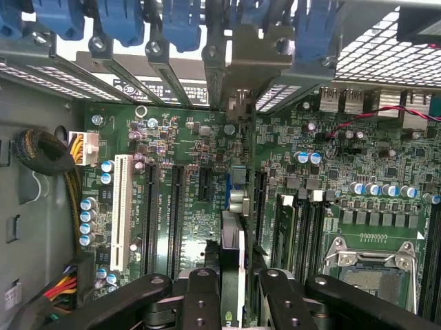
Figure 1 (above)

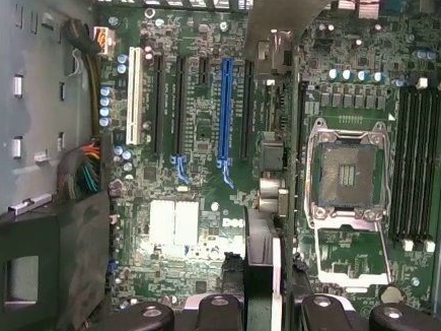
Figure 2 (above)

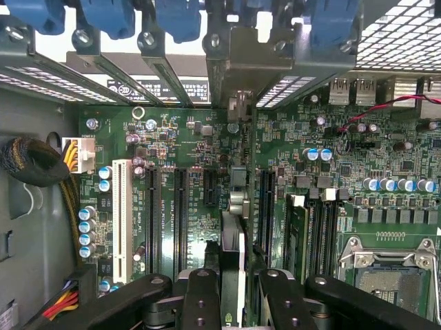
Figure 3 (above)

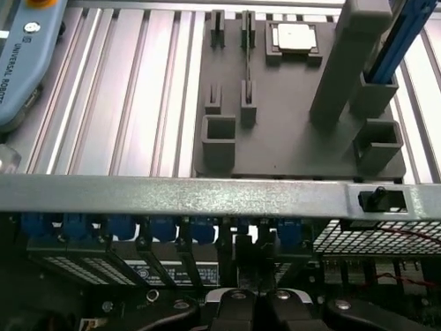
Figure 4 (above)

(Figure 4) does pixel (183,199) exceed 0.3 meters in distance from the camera nope
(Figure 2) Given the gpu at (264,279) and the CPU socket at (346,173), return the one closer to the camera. the gpu
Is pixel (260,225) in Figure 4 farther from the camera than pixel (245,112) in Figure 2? nope
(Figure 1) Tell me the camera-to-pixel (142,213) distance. 0.209 meters
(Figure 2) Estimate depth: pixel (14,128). 0.251 meters
